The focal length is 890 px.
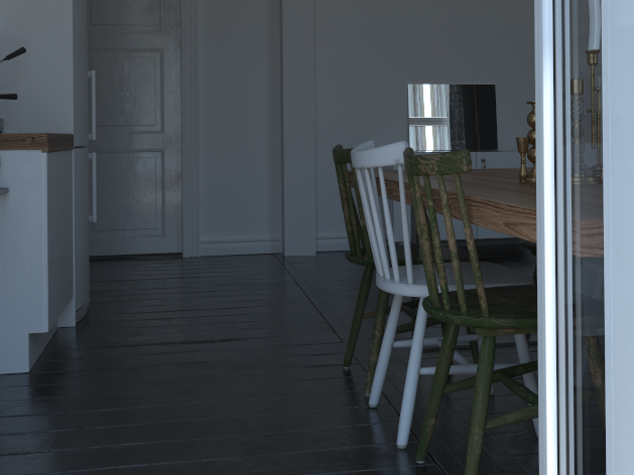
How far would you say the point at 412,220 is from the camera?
11.7ft

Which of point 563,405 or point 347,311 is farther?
point 563,405

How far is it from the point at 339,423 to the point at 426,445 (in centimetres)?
42

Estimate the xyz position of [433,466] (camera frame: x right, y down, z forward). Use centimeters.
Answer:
(31, 59, 237)

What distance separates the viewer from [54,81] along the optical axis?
160 inches

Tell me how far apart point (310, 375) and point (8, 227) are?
48.4 inches

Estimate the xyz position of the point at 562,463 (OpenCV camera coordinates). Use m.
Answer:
(1.74, 1.59, 6.40)

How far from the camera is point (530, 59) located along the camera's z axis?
671 cm

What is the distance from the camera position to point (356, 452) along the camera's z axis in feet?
8.15

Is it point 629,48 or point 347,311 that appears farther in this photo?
point 629,48

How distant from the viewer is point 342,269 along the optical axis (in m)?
5.76

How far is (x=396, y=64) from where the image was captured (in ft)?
21.5

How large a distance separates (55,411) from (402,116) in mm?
4209

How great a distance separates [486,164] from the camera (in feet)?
20.2

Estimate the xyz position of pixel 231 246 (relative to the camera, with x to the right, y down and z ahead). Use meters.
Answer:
(-0.61, 0.05, 6.51)

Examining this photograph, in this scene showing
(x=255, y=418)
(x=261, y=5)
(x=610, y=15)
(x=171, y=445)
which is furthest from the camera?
(x=610, y=15)

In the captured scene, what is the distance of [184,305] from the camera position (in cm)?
464

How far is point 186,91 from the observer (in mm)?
6332

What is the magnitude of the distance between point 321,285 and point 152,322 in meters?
1.18

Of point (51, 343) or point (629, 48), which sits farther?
point (629, 48)

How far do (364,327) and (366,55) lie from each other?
10.1 feet

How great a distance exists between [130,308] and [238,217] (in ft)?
6.60

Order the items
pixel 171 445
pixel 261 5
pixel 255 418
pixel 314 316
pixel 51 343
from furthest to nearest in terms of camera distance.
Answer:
pixel 261 5 → pixel 314 316 → pixel 51 343 → pixel 255 418 → pixel 171 445
